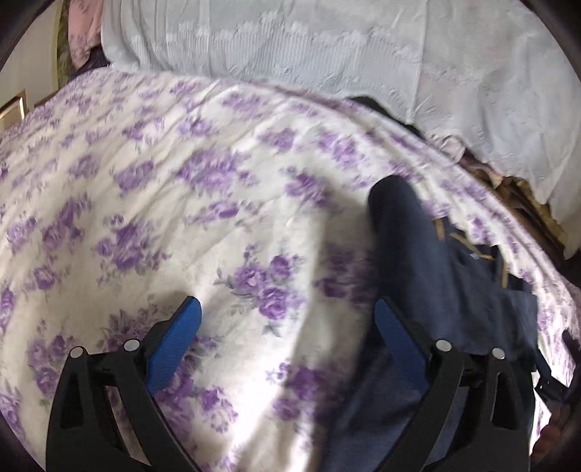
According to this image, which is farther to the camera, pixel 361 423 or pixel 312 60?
pixel 312 60

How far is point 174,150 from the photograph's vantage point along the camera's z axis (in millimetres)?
190

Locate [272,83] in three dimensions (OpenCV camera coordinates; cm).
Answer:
(-3.1, -32.0, 38.2)

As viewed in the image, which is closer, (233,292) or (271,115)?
(233,292)

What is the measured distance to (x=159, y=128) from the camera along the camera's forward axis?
0.687ft

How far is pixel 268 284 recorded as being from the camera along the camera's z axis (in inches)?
5.13

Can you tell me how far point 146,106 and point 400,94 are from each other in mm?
483

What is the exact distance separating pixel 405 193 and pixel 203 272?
0.508ft

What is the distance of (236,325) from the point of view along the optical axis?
108 mm

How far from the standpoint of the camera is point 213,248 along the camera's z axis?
131 mm

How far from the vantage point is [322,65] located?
13.96 inches

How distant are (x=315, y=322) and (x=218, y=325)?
0.202 feet

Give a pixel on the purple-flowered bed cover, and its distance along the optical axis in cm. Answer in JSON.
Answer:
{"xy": [181, 163], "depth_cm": 17.9}

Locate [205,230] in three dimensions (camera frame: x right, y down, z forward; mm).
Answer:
(-53, -5, 138)

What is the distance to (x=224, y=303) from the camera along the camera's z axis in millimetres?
113

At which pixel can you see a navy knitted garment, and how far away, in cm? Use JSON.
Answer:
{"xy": [417, 247], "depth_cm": 13.1}

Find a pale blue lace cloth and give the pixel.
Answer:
[290, 44]

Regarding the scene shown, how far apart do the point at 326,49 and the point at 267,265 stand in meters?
0.450

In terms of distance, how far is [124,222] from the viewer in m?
0.127
